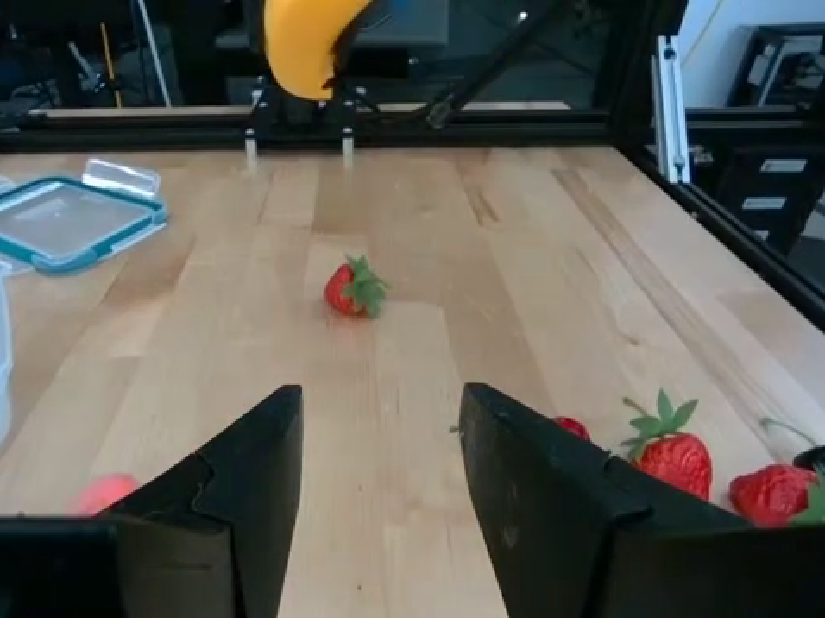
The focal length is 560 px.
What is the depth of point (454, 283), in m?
0.40
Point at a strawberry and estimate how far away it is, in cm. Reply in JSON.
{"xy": [354, 292], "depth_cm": 35.5}
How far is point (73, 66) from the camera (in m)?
2.29
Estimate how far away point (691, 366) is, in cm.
32.2
